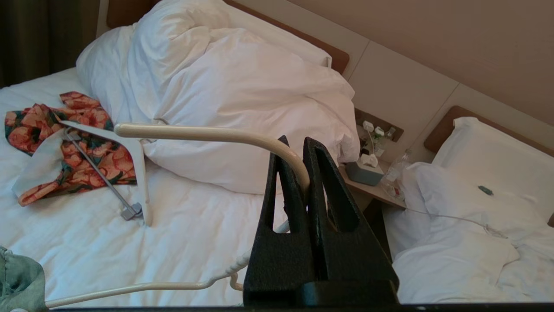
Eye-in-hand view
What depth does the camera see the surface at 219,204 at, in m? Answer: 0.86
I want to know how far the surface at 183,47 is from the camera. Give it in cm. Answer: 87
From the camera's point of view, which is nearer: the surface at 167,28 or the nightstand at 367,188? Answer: surface at 167,28
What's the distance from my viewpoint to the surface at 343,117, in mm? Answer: 1150
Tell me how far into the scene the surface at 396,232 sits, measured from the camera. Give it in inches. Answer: 55
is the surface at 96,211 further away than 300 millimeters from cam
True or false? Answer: True
